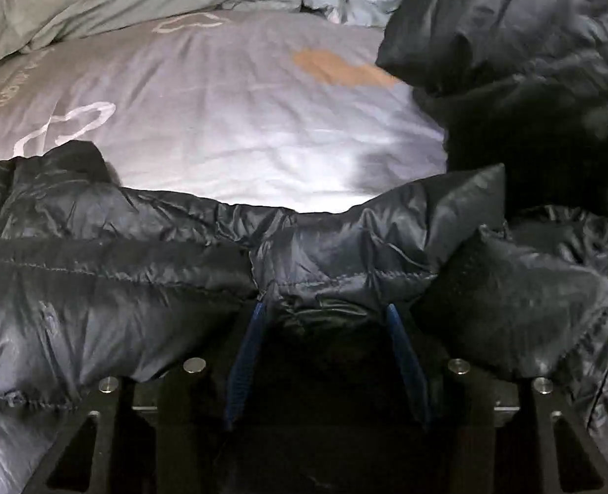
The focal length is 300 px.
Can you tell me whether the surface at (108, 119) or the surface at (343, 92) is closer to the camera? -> The surface at (108, 119).
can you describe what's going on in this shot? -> a gripper with blue strips on its fingers is reaching into a shiny black quilted puffy item, maybe a jacket. behind it is a grey sheet with white outline shapes and an orange patch, and there's some more pale rumpled fabric along the top.
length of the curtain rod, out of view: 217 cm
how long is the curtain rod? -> 217 cm
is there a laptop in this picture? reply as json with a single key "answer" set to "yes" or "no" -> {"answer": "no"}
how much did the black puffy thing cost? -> can't tell its price from a photo.
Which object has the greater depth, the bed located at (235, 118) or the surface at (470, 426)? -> The bed located at (235, 118).
